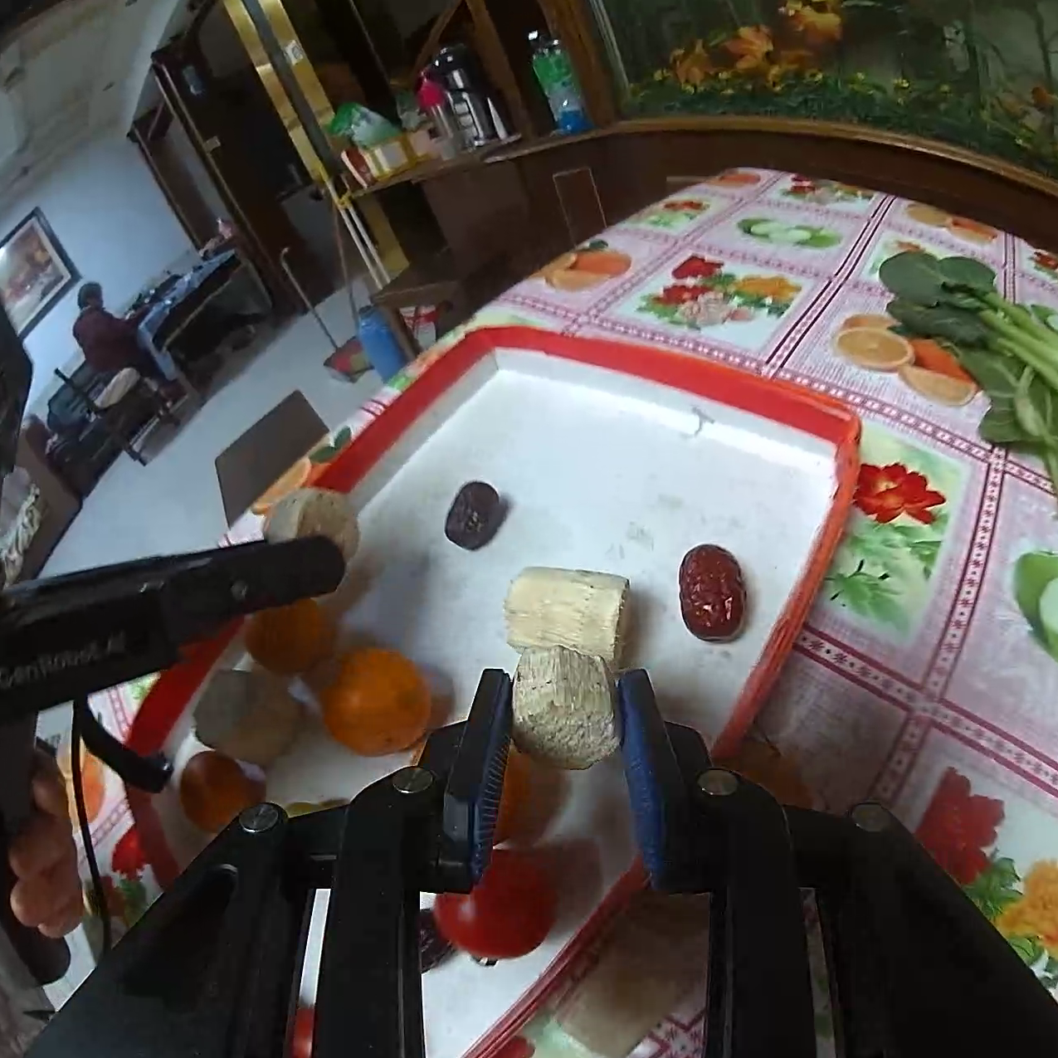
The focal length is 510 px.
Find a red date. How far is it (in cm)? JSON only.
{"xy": [712, 589], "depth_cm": 14.9}
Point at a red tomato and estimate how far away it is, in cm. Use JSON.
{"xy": [504, 919], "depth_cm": 10.3}
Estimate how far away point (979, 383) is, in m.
0.183
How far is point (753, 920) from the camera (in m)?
0.047
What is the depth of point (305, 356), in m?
2.391
